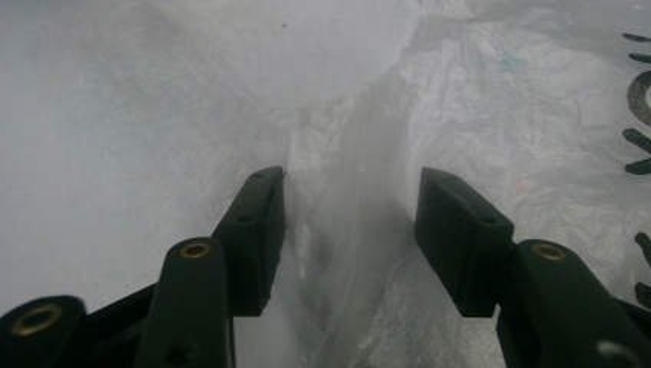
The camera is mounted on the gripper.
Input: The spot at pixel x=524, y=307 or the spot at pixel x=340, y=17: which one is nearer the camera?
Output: spot at pixel x=524, y=307
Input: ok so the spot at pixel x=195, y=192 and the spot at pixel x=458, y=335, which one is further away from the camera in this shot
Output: spot at pixel x=195, y=192
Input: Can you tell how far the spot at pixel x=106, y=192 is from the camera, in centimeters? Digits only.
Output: 11.5
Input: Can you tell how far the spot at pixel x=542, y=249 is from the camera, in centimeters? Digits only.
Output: 6.7
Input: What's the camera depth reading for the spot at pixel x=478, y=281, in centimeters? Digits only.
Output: 7.0
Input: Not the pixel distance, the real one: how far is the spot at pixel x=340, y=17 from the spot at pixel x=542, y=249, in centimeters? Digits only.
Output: 13.4
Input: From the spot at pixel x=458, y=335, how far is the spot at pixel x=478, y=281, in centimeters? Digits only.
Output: 2.0
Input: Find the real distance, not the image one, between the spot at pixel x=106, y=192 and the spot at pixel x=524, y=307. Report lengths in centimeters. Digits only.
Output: 12.6
